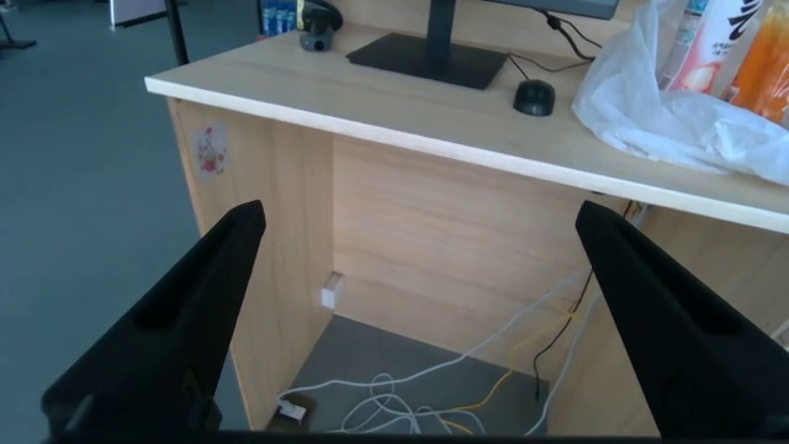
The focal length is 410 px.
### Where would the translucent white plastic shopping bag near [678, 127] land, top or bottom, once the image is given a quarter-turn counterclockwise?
top

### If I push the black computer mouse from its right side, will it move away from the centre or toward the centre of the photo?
toward the centre

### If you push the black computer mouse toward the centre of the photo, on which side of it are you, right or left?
right

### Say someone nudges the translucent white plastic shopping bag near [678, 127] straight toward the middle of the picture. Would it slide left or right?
left

